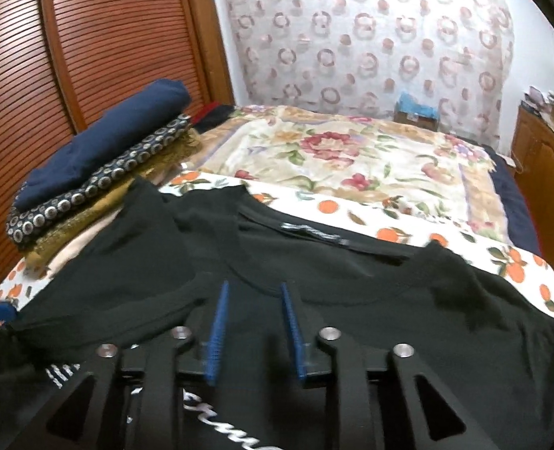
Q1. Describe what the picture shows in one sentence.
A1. A black garment is spread out in front of a two-fingered gripper, with a stack of folded fabrics to the left, floral and orange-print cloths behind it, and a patterned curtain in the background.

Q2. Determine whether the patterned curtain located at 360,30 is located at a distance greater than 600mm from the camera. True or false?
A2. true

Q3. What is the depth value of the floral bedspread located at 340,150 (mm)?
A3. 925mm

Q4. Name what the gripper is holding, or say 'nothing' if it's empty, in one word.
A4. Nothing

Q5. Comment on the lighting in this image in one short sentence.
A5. The scene is brightly lit, with light coming through the pale curtain at the back.

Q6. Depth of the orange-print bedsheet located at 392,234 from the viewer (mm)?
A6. 208mm

